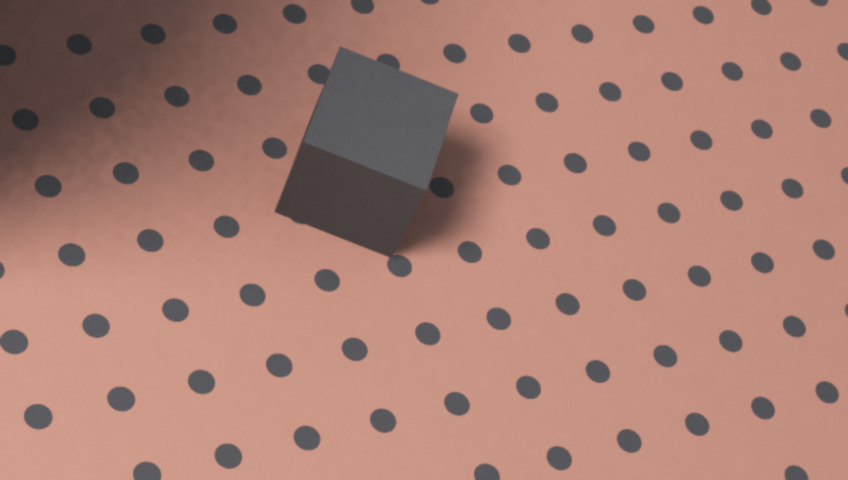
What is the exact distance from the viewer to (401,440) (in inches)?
32.93

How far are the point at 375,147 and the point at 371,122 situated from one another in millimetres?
12

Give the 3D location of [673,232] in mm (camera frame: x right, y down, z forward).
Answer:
(105, -3, 926)

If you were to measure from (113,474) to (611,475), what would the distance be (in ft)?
0.637

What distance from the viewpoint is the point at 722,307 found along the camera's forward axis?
91.2cm

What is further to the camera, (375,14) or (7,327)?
(375,14)

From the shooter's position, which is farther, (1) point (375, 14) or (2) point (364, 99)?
(1) point (375, 14)

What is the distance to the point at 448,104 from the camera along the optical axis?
0.863 meters

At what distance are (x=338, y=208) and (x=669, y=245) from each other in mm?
149

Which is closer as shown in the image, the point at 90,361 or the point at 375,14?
the point at 90,361

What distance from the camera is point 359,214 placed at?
2.827 ft

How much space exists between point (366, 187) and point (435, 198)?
60mm

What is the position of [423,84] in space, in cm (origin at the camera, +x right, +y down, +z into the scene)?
(0.0, -6.1, 86.5)

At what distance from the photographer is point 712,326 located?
2.971ft

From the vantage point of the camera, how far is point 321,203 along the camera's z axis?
86.2 centimetres

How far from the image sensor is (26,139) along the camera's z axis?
33.89 inches

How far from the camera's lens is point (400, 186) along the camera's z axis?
2.758 ft

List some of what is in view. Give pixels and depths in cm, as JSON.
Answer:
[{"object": "block", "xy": [367, 153], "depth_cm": 84.0}]
